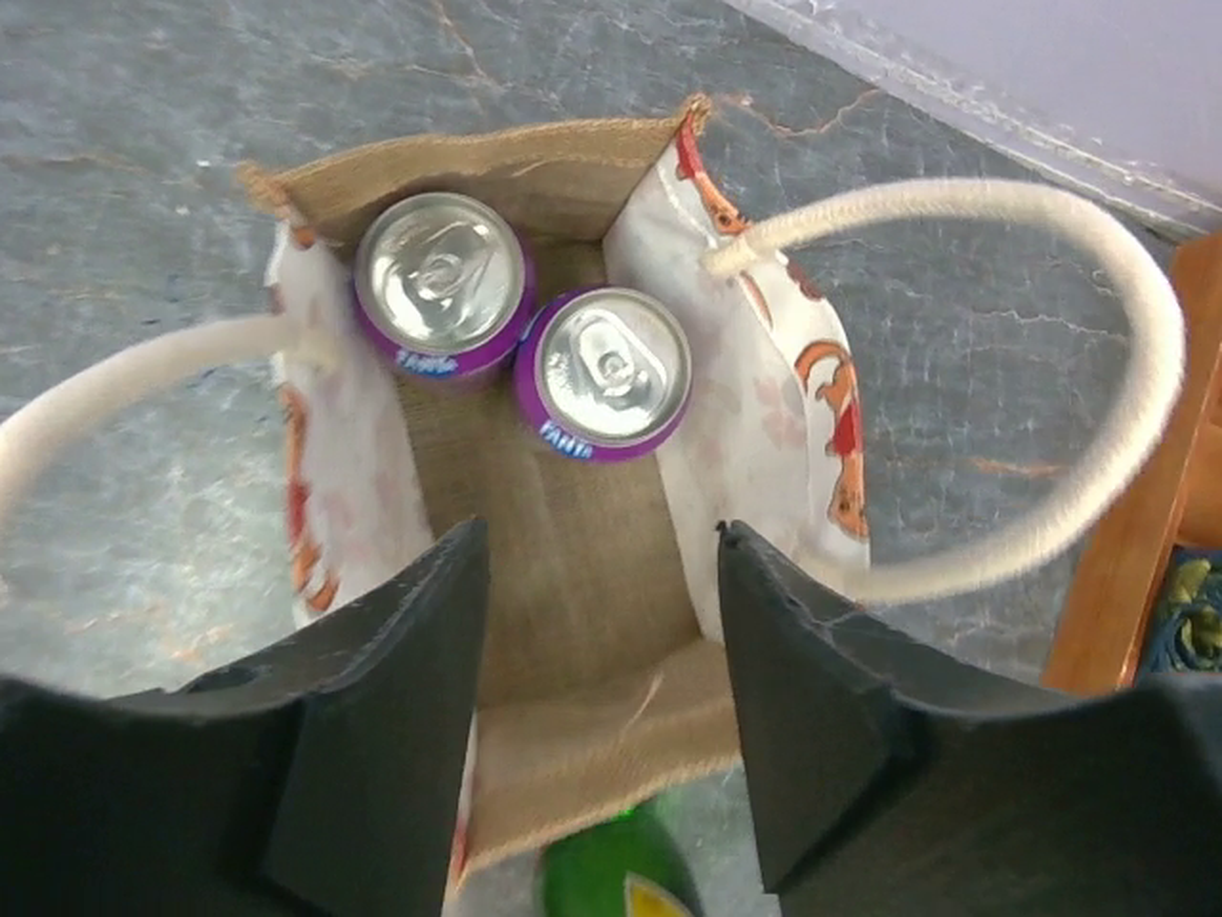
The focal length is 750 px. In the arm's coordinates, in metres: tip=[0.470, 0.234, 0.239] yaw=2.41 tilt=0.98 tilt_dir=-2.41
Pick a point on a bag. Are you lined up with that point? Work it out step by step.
Bag: at (631, 707)
Spot straight below the gripper: (531, 531)
Offset right in the picture ≈ 0.031 m
Offset up in the picture ≈ -0.064 m
Picture right, in the arm's axes = (cos(yaw), sin(yaw)) = (cos(2.41), sin(2.41)) = (-0.744, 0.668)
Picture up, in the arm's axes = (-sin(yaw), cos(yaw)) = (-0.668, -0.744)
Move = offset right · picture right + offset up · picture up = 0.031 · (-0.744, 0.668) + (-0.064) · (-0.668, -0.744) = (0.020, 0.068) m
Target = tip + move = (0.470, 0.234) + (0.020, 0.068) = (0.490, 0.302) m
Length of the move = √(0.020² + 0.068²) = 0.071 m
Lined up (within 0.02 m)? 0.071 ≥ 0.02, so no
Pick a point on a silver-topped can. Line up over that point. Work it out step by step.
Silver-topped can: at (604, 354)
Spot straight below the gripper: (531, 531)
Offset right in the picture ≈ 0.017 m
Offset up in the picture ≈ 0.062 m
Picture right, in the arm's axes = (cos(yaw), sin(yaw)) = (cos(2.41), sin(2.41)) = (-0.744, 0.668)
Picture up, in the arm's axes = (-sin(yaw), cos(yaw)) = (-0.668, -0.744)
Move = offset right · picture right + offset up · picture up = 0.017 · (-0.744, 0.668) + 0.062 · (-0.668, -0.744) = (-0.054, -0.035) m
Target = tip + move = (0.470, 0.234) + (-0.054, -0.035) = (0.416, 0.199) m
Length of the move = √((-0.054)² + (-0.035)²) = 0.064 m
Lined up to begin with (within 0.02 m)? 0.064 ≥ 0.02, so no
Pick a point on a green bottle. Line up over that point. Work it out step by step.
Green bottle: at (621, 868)
Spot straight below the gripper: (531, 531)
Offset right in the picture ≈ 0.030 m
Offset up in the picture ≈ -0.128 m
Picture right, in the arm's axes = (cos(yaw), sin(yaw)) = (cos(2.41), sin(2.41)) = (-0.744, 0.668)
Picture up, in the arm's axes = (-sin(yaw), cos(yaw)) = (-0.668, -0.744)
Move = offset right · picture right + offset up · picture up = 0.030 · (-0.744, 0.668) + (-0.128) · (-0.668, -0.744) = (0.063, 0.115) m
Target = tip + move = (0.470, 0.234) + (0.063, 0.115) = (0.533, 0.349) m
Length of the move = √(0.063² + 0.115²) = 0.131 m
Lined up to begin with (within 0.02 m)? 0.131 ≥ 0.02, so no
